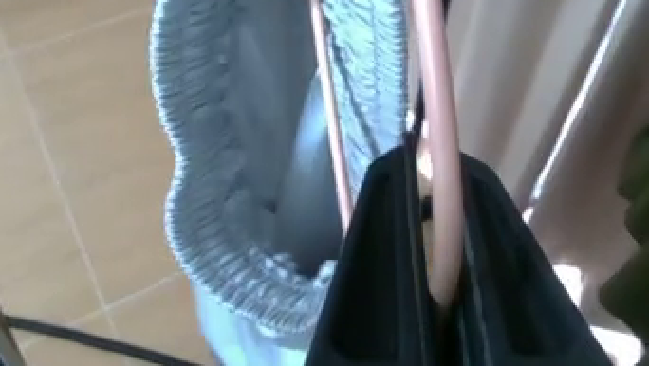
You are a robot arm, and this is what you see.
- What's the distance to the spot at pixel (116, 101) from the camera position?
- It's about 59.4 in away.
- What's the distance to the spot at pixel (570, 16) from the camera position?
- It's about 32.7 in away.
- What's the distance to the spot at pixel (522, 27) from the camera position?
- It's about 34.3 in away.
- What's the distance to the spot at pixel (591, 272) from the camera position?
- It's about 39.9 in away.
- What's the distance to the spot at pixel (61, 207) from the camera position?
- It's about 53.5 in away.
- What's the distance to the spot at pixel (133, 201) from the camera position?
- It's about 53.3 in away.
